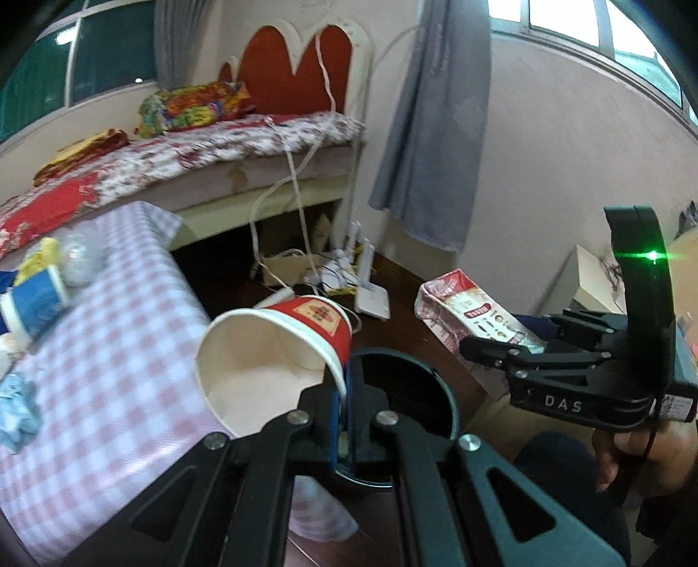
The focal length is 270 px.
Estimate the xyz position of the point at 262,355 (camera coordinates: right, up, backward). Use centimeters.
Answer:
(-4.2, -3.1, -13.6)

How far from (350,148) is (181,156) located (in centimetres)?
56.6

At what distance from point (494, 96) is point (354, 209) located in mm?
681

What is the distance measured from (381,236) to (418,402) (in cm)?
67.7

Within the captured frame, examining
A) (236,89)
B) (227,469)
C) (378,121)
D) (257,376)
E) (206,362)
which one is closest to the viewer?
(227,469)

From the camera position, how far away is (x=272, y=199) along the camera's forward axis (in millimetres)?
725

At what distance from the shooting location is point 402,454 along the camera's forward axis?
0.061 meters

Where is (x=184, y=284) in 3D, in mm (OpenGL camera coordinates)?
(-166, 13, -248)

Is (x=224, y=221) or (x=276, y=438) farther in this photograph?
(x=224, y=221)

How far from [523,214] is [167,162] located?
883 millimetres

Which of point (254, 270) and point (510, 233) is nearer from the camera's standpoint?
point (510, 233)

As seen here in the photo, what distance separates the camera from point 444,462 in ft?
0.204

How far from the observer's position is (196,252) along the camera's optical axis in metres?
1.025

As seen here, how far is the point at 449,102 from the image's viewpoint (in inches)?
17.10

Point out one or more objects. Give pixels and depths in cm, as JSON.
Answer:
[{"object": "round dark bin", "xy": [406, 393], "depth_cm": 47.9}]

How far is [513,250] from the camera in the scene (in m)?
0.632

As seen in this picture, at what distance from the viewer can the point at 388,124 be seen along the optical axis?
739 millimetres

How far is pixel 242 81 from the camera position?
1032 millimetres
